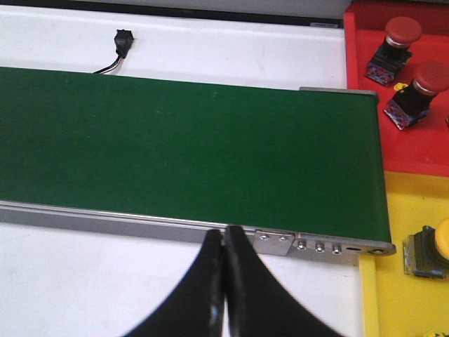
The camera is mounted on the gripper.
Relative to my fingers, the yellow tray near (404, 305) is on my right.
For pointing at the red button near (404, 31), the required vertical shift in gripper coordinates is up.
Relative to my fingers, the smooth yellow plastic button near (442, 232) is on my right.
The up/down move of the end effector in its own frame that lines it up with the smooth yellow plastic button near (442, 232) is 8 cm down.
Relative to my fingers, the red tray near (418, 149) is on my right.
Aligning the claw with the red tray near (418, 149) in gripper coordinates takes 22 cm right and 6 cm down.
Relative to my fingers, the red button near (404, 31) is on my right.
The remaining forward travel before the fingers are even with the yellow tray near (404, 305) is 16 cm.
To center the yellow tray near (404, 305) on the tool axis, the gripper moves 16 cm right and 17 cm down.
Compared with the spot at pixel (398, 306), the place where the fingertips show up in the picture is higher.
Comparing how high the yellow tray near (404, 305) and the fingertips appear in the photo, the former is lower.
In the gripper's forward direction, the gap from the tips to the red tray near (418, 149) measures 28 cm.
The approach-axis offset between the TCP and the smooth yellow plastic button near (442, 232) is 14 cm.
